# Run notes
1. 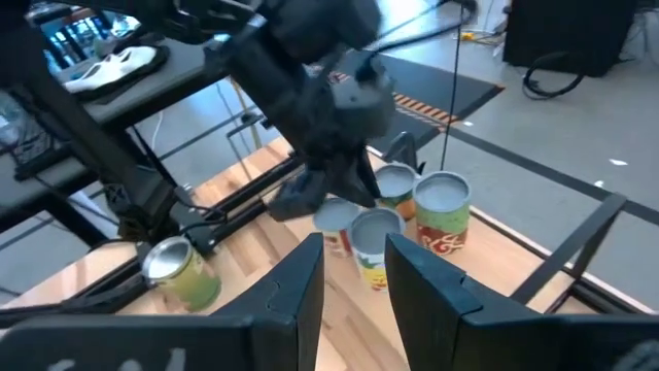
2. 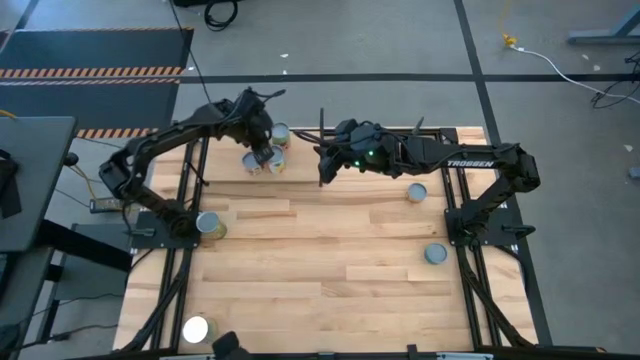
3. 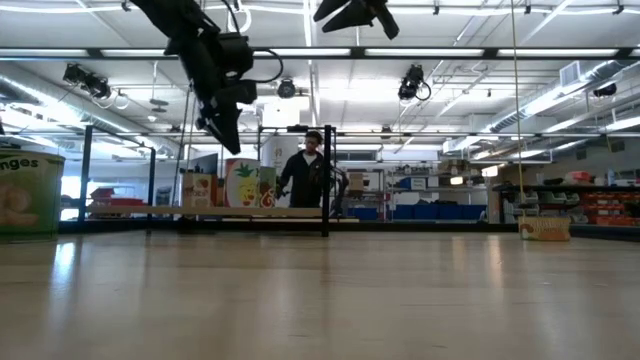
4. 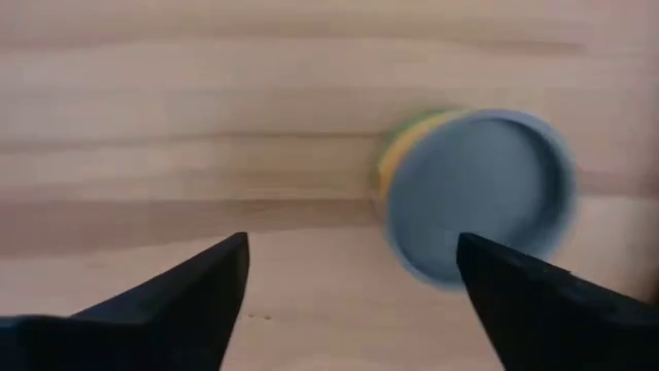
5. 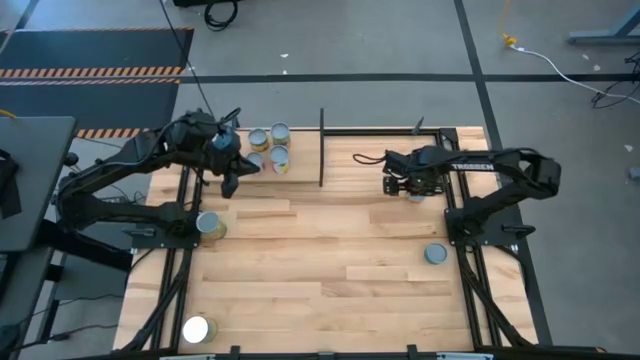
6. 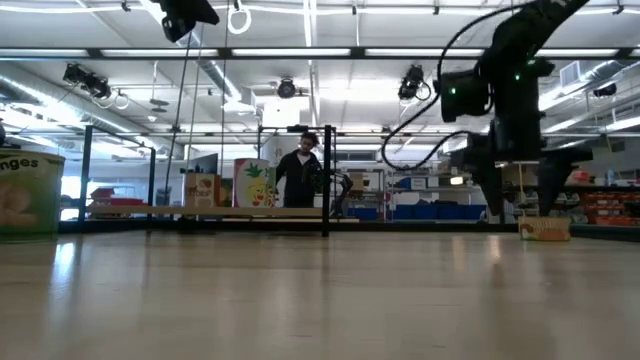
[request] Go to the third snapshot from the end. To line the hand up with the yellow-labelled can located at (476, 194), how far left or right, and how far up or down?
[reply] 5.1 cm to the right and 0.5 cm up should do it.
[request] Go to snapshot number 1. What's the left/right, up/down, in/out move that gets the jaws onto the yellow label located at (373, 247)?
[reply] That's 3.9 cm to the right, 13.0 cm down and 21.7 cm forward.
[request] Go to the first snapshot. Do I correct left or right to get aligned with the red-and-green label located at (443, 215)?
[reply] The red-and-green label located at (443, 215)? right.
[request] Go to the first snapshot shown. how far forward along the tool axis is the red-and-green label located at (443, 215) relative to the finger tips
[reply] 23.8 cm.
